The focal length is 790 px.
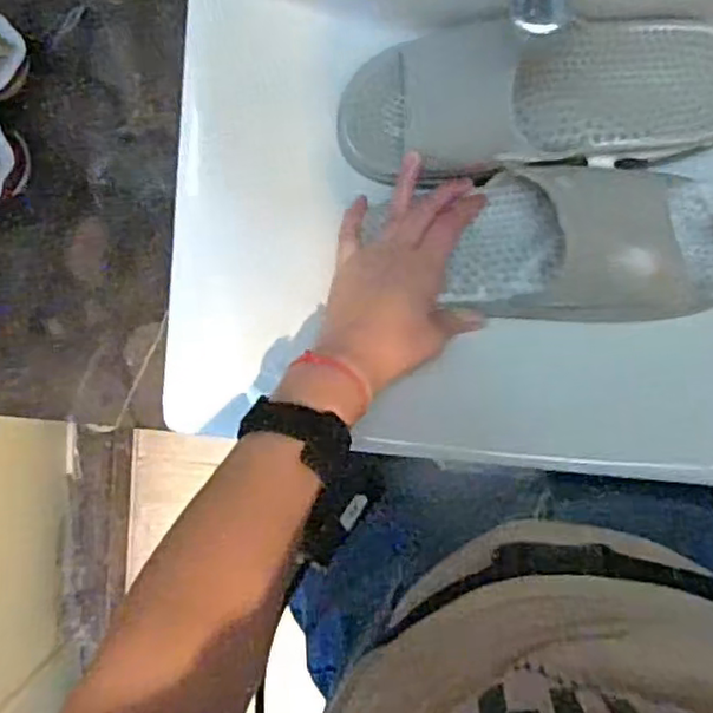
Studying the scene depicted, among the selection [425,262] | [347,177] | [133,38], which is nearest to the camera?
[425,262]

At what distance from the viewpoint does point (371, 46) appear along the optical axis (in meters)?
0.553

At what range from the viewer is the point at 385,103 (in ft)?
1.827

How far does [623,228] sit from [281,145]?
0.784 feet

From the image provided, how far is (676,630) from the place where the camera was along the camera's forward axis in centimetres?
34.4

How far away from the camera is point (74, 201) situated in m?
0.663

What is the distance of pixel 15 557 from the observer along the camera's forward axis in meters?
1.125

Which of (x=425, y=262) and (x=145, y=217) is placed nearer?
(x=425, y=262)

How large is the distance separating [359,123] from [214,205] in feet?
0.403

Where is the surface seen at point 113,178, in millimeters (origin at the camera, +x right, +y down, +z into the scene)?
(-212, -156, 660)

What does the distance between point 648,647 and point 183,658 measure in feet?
0.623

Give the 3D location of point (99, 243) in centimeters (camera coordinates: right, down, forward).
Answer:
(-22.3, -10.0, 66.3)

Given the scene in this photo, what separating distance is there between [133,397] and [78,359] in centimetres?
6.2

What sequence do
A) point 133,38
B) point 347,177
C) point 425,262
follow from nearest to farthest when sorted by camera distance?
point 425,262 < point 347,177 < point 133,38

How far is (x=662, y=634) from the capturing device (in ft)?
1.119

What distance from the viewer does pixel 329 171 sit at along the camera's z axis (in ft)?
1.854

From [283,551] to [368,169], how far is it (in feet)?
0.955

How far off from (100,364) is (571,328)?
0.386 meters

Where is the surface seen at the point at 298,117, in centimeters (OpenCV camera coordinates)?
(-4.3, -17.4, 55.0)

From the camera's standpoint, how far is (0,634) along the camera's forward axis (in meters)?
1.106

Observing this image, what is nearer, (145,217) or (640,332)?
(640,332)

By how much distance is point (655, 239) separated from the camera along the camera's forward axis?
1.637ft
